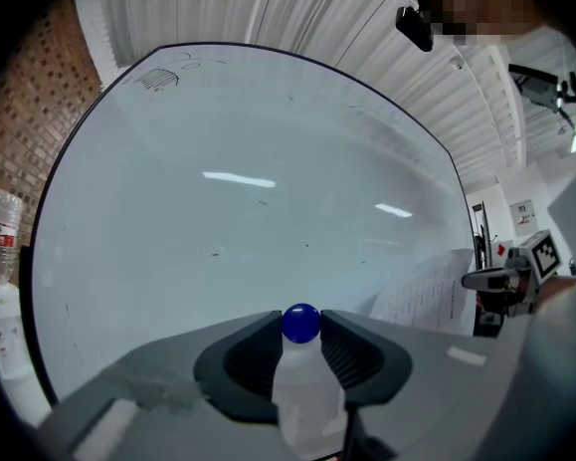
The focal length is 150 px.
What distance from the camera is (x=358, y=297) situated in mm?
163

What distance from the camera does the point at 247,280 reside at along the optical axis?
0.13 meters

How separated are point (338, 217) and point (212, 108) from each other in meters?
0.21

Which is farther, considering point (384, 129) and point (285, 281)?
point (384, 129)

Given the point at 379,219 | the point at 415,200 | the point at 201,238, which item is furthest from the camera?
the point at 415,200

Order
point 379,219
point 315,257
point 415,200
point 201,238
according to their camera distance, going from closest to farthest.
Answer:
point 201,238 → point 315,257 → point 379,219 → point 415,200

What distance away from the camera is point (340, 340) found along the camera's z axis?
74 millimetres

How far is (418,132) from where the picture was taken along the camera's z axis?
347 mm

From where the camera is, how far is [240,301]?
0.13 m

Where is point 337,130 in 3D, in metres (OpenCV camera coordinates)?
(0.077, -0.158, 0.205)

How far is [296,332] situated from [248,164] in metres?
0.16

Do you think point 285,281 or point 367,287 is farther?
point 367,287

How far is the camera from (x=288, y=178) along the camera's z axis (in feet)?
0.54

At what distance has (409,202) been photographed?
0.23m

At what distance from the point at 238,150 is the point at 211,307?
0.16 m

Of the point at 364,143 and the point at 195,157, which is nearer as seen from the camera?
the point at 195,157

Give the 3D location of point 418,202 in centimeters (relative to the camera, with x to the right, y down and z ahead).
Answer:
(26.9, -5.9, 24.8)

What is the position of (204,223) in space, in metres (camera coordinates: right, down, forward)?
(-0.077, -0.007, 0.129)

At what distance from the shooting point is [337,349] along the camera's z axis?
78mm

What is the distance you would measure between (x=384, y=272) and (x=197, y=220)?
234mm

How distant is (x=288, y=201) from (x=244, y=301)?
10.8 centimetres

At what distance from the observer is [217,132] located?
14.7 cm

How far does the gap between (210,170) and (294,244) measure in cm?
11.5
